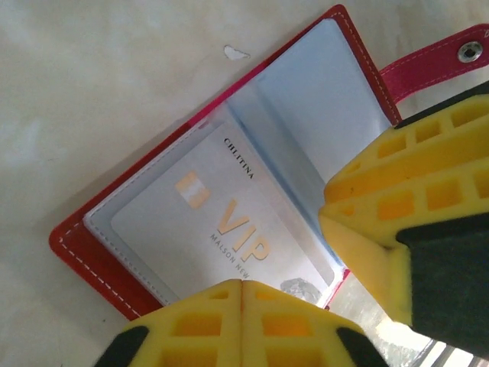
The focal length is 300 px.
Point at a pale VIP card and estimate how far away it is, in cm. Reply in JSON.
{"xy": [204, 225], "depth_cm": 10.3}
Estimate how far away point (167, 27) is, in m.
0.11
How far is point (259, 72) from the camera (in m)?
0.12
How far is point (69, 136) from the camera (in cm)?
9.2
